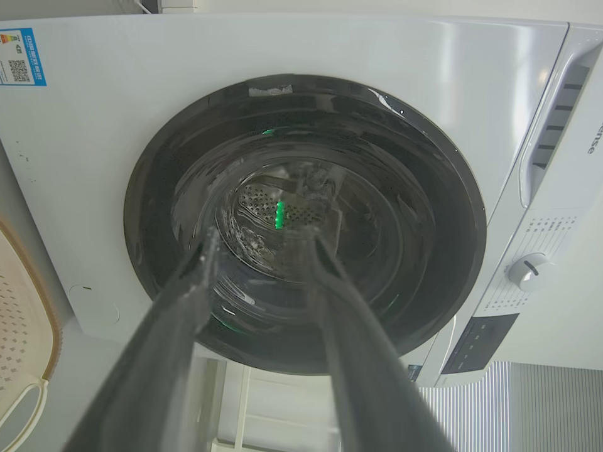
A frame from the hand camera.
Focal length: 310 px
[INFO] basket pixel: (10, 301)
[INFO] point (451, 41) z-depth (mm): 326
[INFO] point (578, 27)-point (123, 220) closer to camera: point (578, 27)
